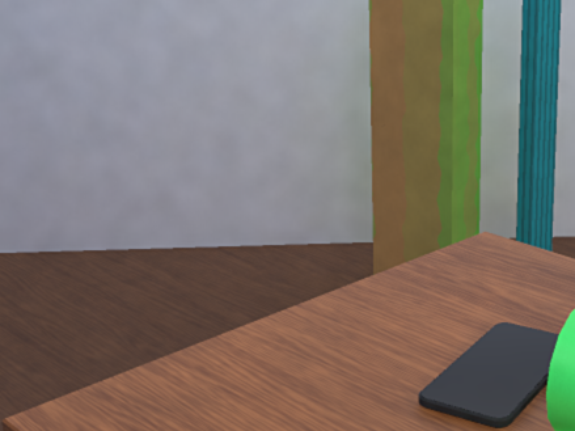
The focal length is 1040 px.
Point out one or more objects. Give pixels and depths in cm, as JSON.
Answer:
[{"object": "phone", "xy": [494, 376], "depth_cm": 80.4}]

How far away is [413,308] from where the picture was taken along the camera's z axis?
0.95m

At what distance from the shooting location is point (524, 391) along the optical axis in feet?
2.56

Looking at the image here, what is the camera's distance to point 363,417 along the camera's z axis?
0.77m

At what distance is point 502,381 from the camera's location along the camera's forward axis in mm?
795

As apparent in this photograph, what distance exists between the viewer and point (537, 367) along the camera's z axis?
814 millimetres

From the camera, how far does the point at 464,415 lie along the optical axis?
2.493 ft
